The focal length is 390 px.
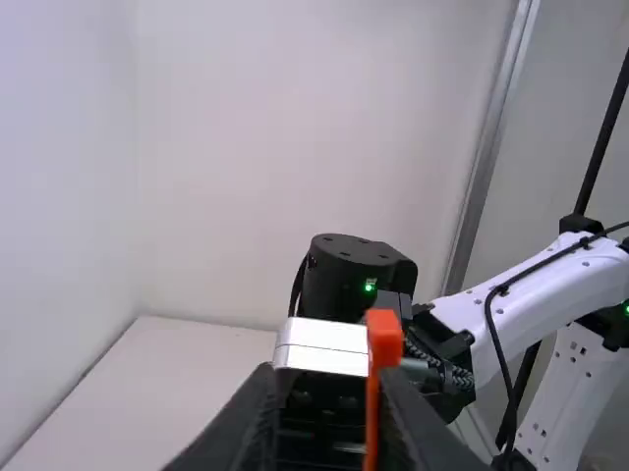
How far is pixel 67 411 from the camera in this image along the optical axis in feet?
2.187

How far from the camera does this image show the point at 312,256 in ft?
0.801

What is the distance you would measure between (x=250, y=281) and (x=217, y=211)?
0.195 m

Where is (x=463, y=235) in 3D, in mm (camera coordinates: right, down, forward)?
(332, -10, 907)

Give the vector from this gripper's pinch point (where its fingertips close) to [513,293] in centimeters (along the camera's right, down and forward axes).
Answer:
(16.1, 1.2, 22.8)

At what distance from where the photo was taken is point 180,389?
76.2 cm

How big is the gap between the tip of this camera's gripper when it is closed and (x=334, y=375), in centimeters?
4.9

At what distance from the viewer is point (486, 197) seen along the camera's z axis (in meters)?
0.885

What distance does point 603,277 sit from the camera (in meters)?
0.335

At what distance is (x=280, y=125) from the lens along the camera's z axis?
2.820 ft

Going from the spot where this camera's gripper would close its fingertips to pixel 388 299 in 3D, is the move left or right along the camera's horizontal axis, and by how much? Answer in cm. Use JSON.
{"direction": "right", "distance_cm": 4.2}

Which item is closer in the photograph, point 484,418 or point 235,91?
point 484,418

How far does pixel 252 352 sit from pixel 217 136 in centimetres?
51.1

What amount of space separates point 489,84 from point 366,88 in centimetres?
27.2

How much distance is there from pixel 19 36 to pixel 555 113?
0.975 meters

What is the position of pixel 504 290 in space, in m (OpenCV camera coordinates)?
(0.155, 0.044, 0.327)

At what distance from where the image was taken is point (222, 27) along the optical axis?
0.798 m

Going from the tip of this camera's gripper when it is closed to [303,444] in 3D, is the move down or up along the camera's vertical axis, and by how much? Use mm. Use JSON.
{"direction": "down", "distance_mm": 59}

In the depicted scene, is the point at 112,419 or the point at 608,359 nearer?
the point at 608,359

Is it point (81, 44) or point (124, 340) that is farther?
point (124, 340)

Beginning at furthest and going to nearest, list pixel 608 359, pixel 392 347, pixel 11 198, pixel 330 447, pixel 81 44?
pixel 81 44
pixel 11 198
pixel 608 359
pixel 330 447
pixel 392 347

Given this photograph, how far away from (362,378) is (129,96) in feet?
2.914

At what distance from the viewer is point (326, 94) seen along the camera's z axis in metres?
0.841

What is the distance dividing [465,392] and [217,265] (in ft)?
2.575

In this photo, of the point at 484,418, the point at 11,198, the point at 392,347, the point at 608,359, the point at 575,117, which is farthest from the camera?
the point at 575,117

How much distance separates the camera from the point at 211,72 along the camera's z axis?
0.824m

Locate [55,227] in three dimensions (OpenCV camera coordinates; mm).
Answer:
(-446, -20, 634)
